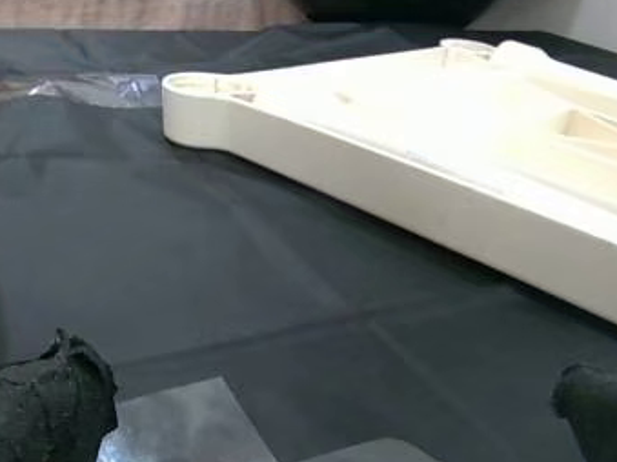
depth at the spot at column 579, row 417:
10 centimeters
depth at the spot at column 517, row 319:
32 centimeters
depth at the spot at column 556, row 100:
57 centimeters
